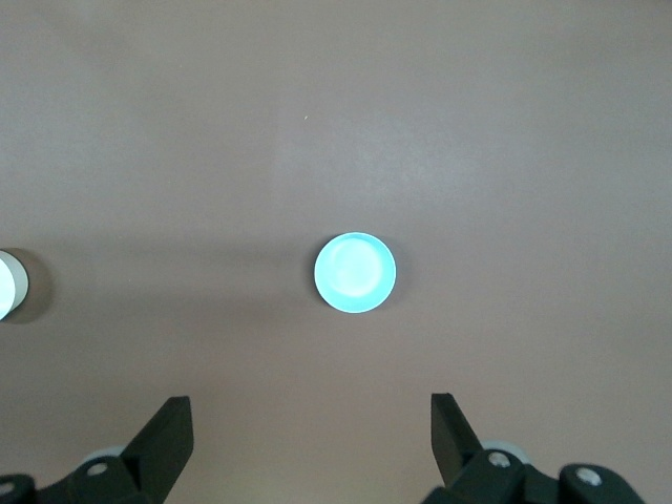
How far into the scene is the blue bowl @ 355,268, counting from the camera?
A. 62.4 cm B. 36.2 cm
A
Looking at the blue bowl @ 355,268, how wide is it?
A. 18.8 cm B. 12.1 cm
B
